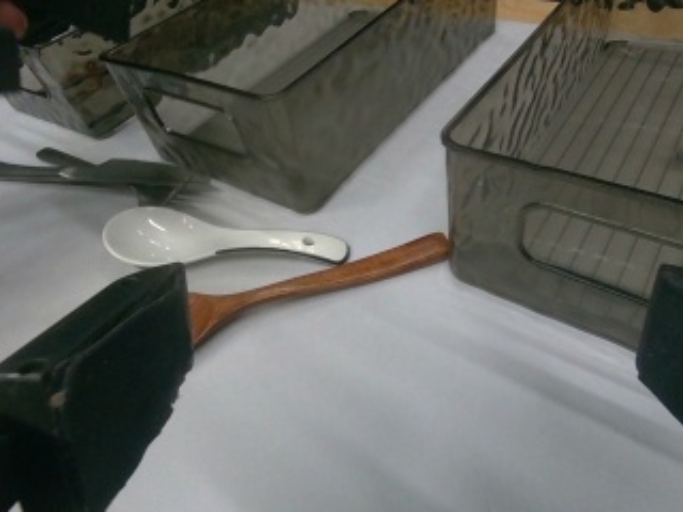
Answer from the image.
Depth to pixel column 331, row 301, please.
225 mm
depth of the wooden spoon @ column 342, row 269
228 mm
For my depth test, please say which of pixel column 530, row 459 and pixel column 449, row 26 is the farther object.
pixel column 449, row 26
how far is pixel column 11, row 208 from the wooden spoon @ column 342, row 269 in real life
256 mm
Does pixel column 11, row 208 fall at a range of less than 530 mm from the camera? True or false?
true
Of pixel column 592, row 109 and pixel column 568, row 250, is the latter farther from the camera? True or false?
false
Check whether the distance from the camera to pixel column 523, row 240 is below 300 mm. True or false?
true
